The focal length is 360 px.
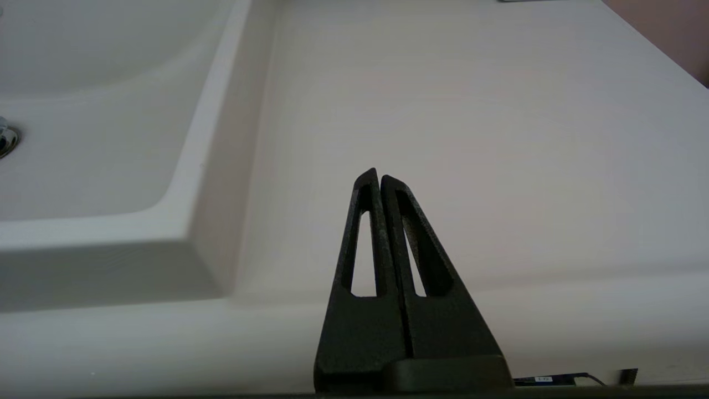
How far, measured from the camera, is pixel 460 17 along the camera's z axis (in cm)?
41.0

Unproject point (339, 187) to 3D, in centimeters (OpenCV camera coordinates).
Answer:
(-1.2, -1.0, 25.5)

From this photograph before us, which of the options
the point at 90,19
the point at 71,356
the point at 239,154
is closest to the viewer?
the point at 71,356

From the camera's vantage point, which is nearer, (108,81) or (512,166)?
(512,166)

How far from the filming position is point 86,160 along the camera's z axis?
12.46 inches

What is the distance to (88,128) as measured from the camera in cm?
34.7

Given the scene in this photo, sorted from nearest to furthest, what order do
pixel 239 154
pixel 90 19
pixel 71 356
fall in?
1. pixel 71 356
2. pixel 239 154
3. pixel 90 19

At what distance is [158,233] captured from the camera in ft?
0.511

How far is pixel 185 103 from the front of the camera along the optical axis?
356 mm

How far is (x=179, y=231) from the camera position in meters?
0.157

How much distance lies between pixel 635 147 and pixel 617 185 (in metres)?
0.048

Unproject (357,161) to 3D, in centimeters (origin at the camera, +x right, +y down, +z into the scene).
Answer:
(0.1, -3.0, 27.1)

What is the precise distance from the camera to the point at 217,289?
189 millimetres

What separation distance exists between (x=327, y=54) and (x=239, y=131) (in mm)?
171

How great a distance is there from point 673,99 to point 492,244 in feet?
0.766

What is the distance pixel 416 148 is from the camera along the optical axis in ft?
0.910

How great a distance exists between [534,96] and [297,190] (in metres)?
0.224

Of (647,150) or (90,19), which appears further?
(90,19)

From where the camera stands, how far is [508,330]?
0.581 ft

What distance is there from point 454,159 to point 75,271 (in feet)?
0.784

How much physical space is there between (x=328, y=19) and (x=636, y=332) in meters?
0.408

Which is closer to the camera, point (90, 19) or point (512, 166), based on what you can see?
point (512, 166)

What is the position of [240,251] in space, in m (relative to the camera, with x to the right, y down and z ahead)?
(-0.073, 0.032, 0.223)
